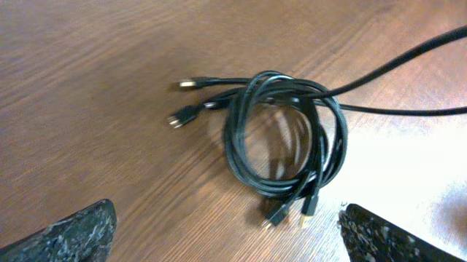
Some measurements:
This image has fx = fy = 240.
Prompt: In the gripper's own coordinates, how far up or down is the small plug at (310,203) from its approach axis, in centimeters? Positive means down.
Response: 7.9

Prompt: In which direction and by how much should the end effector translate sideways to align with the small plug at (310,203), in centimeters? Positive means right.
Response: 6.9

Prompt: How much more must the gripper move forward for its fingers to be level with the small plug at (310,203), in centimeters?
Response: 9.1

